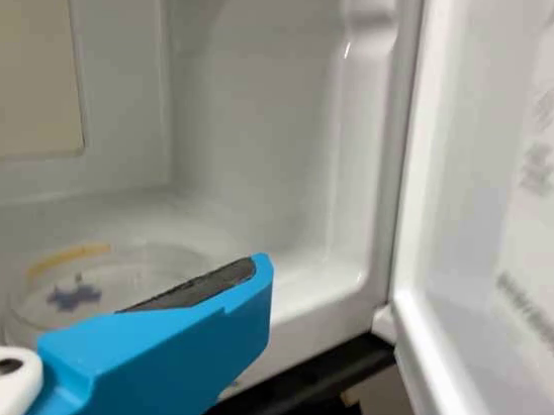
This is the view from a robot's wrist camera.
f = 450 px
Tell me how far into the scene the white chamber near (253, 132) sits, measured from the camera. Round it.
roughly 32 centimeters
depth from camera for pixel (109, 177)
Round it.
roughly 41 centimeters
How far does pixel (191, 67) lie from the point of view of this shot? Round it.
roughly 37 centimeters
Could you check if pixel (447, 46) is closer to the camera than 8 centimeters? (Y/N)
N
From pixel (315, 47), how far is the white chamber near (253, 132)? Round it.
roughly 8 centimeters
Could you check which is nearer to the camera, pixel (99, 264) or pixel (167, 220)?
pixel (99, 264)
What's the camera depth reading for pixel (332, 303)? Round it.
roughly 25 centimeters
